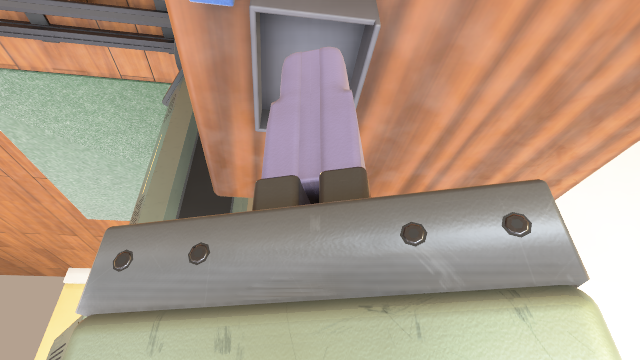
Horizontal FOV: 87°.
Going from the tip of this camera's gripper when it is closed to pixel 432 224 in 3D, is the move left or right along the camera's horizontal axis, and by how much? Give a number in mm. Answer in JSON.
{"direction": "right", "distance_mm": 20}

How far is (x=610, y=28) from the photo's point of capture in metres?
0.305

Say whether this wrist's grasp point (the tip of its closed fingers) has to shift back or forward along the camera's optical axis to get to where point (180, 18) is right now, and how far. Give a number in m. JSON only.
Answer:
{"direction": "forward", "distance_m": 0.166}

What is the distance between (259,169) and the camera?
48.4 centimetres

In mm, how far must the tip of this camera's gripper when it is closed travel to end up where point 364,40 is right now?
189

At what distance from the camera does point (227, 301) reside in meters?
0.063

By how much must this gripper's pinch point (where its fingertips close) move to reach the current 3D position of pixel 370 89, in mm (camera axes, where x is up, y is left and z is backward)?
(64, -53, -235)

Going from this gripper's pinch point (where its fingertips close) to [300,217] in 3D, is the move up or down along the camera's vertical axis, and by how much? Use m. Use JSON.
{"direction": "down", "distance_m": 0.041}

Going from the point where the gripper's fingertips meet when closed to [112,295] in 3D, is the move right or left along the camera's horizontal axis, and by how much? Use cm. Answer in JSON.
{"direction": "left", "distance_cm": 4.3}

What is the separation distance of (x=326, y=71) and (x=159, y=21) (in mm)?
1303

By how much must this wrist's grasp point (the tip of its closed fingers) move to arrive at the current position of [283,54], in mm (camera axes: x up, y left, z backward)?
(85, 35, -192)

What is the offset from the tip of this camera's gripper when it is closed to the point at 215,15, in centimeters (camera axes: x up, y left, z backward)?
(10.9, 9.1, -16.4)

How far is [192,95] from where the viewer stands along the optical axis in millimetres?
369

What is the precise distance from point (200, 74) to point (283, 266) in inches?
12.82

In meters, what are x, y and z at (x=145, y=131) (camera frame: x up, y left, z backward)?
(0.237, 0.854, -1.658)

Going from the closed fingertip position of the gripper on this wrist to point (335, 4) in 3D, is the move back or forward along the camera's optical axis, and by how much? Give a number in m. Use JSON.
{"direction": "forward", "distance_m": 0.138}

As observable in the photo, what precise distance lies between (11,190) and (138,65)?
1.527m

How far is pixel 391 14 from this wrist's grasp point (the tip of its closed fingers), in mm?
207

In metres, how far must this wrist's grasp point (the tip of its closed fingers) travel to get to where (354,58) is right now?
0.215

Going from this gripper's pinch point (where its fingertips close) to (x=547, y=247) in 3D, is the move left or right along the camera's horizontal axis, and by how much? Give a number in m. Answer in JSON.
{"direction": "right", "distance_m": 0.037}
